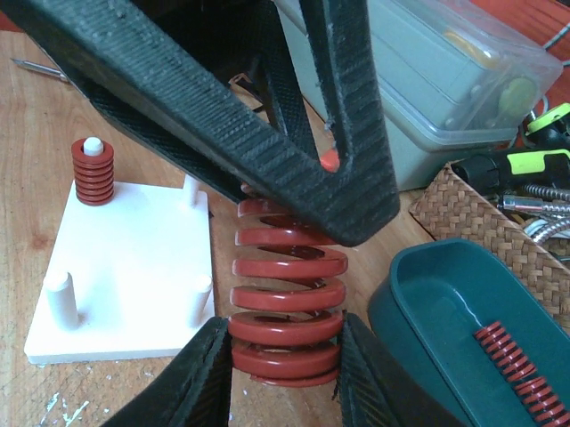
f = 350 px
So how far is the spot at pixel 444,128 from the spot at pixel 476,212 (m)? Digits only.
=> 0.105
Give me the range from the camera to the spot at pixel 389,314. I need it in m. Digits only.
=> 0.297
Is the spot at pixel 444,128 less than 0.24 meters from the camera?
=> No
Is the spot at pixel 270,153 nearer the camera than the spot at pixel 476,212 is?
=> Yes
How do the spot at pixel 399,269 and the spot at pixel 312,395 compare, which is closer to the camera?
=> spot at pixel 312,395
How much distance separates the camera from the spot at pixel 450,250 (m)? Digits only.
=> 0.361
